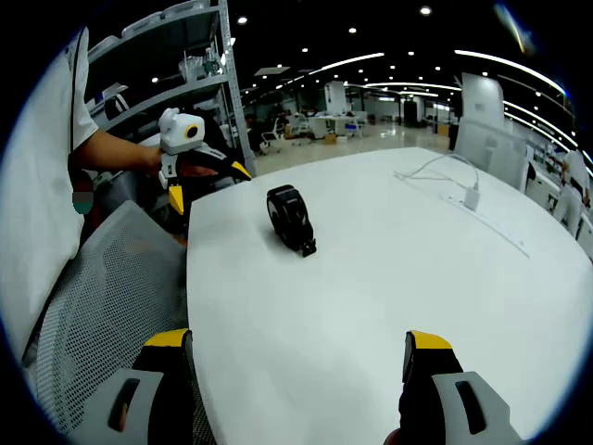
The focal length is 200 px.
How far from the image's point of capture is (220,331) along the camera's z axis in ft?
0.64

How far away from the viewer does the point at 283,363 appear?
0.16 m

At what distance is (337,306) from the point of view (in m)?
0.20

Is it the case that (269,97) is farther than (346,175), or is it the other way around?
(269,97)

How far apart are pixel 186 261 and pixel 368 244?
345mm

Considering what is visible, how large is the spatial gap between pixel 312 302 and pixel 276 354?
0.07m

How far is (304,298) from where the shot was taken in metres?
0.22

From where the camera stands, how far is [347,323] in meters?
0.19

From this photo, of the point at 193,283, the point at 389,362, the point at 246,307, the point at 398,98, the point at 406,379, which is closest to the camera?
the point at 406,379

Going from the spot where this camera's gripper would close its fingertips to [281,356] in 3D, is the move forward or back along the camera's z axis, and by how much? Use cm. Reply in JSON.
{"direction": "forward", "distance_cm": 4.1}

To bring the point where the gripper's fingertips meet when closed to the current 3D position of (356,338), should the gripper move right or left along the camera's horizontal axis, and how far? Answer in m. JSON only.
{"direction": "right", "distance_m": 0.053}

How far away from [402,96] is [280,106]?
370.4cm

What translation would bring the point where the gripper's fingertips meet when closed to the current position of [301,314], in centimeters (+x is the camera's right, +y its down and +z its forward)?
(-0.1, 2.5, 7.7)

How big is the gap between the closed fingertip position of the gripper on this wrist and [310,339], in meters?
0.07

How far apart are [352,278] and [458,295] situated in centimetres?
14.5

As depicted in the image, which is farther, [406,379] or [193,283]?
[193,283]

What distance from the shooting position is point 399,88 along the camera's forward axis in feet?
13.15

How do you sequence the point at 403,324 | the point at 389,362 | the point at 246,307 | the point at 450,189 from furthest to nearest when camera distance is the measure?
the point at 450,189
the point at 246,307
the point at 403,324
the point at 389,362

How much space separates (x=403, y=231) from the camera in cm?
28.6

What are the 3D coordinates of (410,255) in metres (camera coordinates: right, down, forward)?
(0.158, 0.028, 0.244)

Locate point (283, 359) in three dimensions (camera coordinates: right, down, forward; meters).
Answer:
(-0.015, 0.120, 0.164)

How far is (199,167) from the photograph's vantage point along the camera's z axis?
328mm

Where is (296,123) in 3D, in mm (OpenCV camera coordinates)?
(-75, -2883, 4489)

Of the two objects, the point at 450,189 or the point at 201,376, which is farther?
the point at 450,189

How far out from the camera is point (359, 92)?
14.521 ft

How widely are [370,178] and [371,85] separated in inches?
236.25

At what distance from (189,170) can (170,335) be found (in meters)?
0.34
